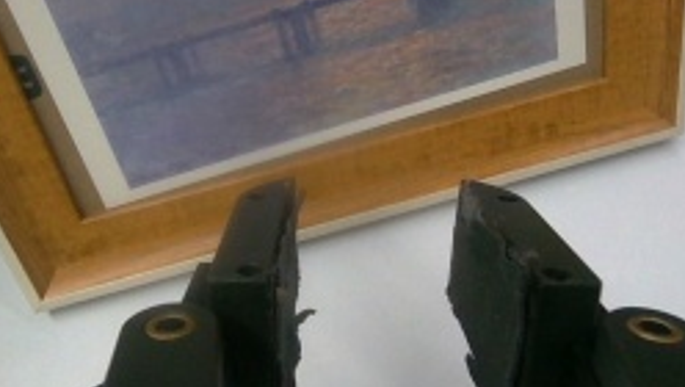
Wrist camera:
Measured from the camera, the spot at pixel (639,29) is 22 cm away.
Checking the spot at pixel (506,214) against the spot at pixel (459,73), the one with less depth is the spot at pixel (506,214).
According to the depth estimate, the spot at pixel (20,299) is 22 cm from the camera.
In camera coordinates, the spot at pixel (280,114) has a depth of 21 cm.
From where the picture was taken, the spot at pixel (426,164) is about 23 cm away.
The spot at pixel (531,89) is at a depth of 22 cm.
